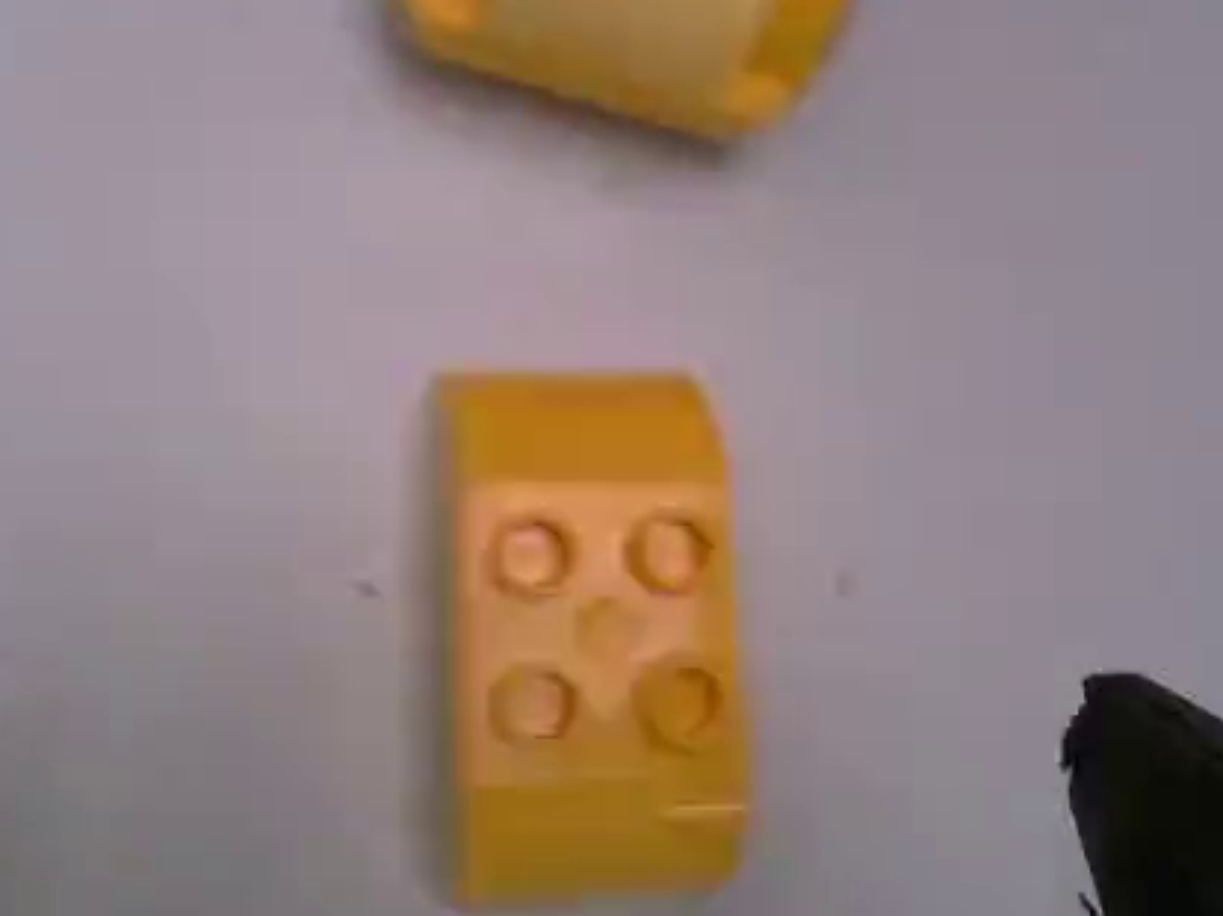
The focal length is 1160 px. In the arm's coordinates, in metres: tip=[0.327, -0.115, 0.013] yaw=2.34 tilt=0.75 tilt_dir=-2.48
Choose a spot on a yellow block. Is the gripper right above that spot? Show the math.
Yellow block: at (604, 639)
Going straight down, the gripper lands at: (490, 726)
Gap right in the picture ≈ 0.013 m
Gap up in the picture ≈ 0.009 m
Picture right, in the arm's axes = (cos(yaw), sin(yaw)) = (cos(2.34), sin(2.34)) = (-0.696, 0.718)
Picture up, in the arm's axes = (-sin(yaw), cos(yaw)) = (-0.718, -0.696)
Move = gap right × picture right + gap up × picture up = 0.013 × (-0.696, 0.718) + 0.009 × (-0.718, -0.696) = (-0.016, 0.003) m
Target = tip + move = (0.327, -0.115) + (-0.016, 0.003) = (0.311, -0.112) m
Length of the move = √((-0.016)² + 0.003²) = 0.016 m
Lined up (within 0.02 m)? 0.016 < 0.02, so yes
